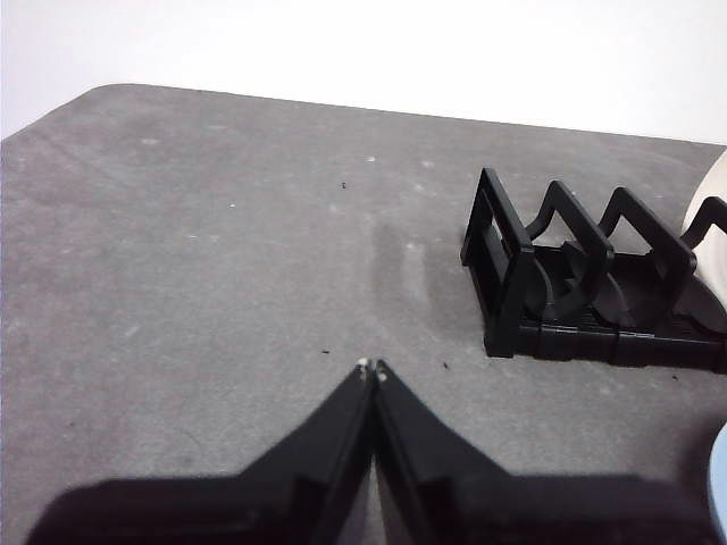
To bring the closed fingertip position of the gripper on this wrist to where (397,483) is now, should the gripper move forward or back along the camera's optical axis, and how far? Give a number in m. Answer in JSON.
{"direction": "back", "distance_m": 0.042}

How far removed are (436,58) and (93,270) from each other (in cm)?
54.3

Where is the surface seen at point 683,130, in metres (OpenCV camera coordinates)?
(0.458, -0.211, 0.764)

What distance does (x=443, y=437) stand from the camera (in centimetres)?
9.0

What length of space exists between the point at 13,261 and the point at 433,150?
0.43 meters

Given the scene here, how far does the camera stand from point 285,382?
0.916 ft

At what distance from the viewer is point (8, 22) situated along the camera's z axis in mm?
656

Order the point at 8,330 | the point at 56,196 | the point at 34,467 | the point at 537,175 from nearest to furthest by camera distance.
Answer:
the point at 34,467, the point at 8,330, the point at 56,196, the point at 537,175

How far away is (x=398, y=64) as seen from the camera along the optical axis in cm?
71.3

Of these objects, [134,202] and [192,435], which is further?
[134,202]

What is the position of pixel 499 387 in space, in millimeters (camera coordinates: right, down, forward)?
(73, 66, 296)

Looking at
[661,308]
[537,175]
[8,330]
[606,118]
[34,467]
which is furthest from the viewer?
[606,118]

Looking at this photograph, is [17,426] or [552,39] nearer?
[17,426]

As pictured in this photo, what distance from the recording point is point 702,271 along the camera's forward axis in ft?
1.23

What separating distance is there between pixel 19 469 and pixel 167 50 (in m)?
0.61

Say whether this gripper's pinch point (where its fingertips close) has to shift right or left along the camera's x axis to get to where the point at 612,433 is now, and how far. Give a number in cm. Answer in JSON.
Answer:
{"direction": "right", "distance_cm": 12.9}

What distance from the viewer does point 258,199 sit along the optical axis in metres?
0.46

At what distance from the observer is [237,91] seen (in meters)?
0.72

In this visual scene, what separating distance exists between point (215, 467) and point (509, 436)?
14.6cm

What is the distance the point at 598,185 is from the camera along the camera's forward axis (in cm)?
58.2

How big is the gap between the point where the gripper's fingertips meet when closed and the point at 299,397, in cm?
14.9

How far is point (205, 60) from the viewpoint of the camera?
2.279 ft

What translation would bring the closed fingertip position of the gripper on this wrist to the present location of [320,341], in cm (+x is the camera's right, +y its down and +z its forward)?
(-3.1, 1.4, 17.7)

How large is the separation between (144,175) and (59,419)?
0.28 meters

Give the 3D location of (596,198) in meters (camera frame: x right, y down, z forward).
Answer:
(0.239, -0.080, 0.551)

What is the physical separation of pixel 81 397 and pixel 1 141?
377 millimetres

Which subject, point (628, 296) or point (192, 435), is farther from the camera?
point (628, 296)
